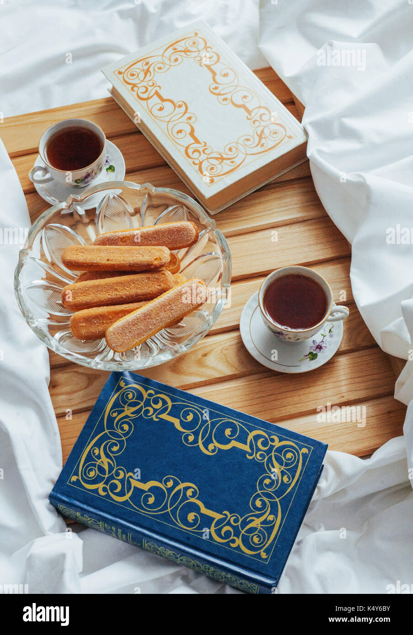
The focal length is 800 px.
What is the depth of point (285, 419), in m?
0.771
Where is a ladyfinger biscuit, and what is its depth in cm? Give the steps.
Position in the image: (116, 289)
Edges: (61, 298), (173, 281)
Apparent size = √((173 − 61)² + (298 − 281)²) = 113 px
Actual size ≈ 10.4 cm
Distance = focal length × actual size / apparent size = 800 × 10.4 / 113 = 73.6 cm
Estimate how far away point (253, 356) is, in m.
0.782
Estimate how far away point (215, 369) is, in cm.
78.5
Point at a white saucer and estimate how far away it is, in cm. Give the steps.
Position in the image: (286, 350)
Edges: (240, 330), (332, 355)
Apparent size = √((332 − 240)² + (355 − 330)²) = 95 px
Actual size ≈ 9.4 cm
Distance = focal length × actual size / apparent size = 800 × 9.4 / 95 = 79.2 cm
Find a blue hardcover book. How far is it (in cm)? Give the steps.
Position in the image: (190, 480)
Edges: (76, 442), (301, 521)
Apparent size = √((301 − 76)² + (521 − 442)²) = 238 px
Actual size ≈ 21.8 cm
Distance = focal length × actual size / apparent size = 800 × 21.8 / 238 = 73.3 cm
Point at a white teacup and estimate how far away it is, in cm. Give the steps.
Position in the image: (304, 332)
Edges: (258, 297), (347, 316)
Apparent size = √((347 − 258)² + (316 − 297)²) = 91 px
Actual size ≈ 8.6 cm
Distance = focal length × actual size / apparent size = 800 × 8.6 / 91 = 75.6 cm
